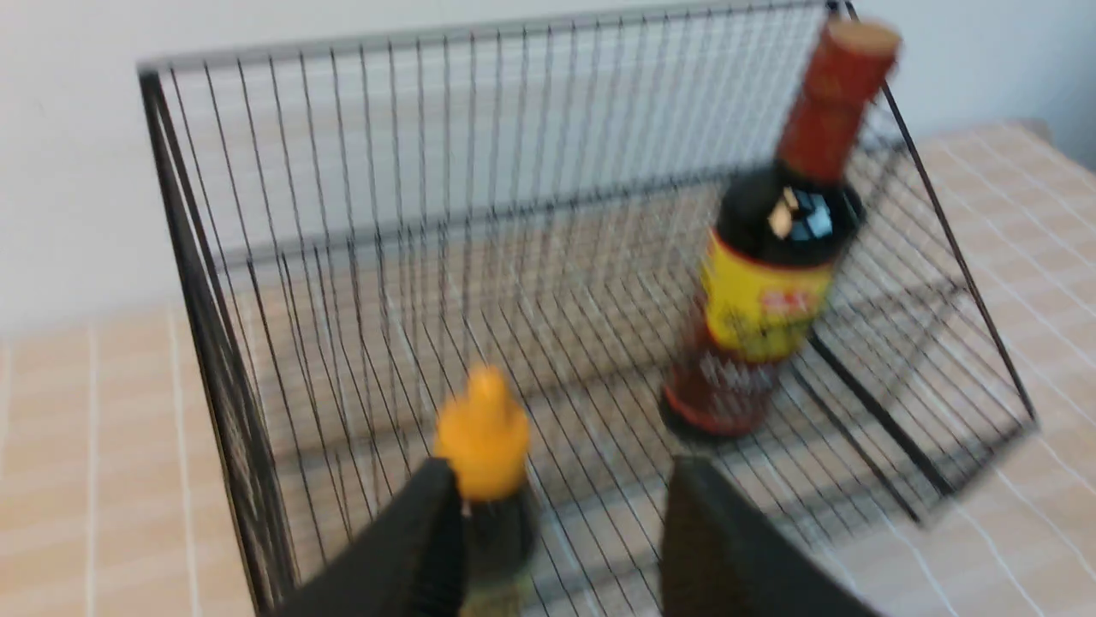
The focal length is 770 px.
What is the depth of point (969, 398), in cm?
55.5
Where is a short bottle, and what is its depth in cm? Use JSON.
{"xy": [481, 442], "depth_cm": 28.3}
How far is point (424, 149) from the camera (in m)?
0.50
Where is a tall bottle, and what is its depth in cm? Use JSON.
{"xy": [789, 217], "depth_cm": 34.5}
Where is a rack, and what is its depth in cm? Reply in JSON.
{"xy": [443, 187], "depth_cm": 53.2}
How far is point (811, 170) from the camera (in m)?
0.34
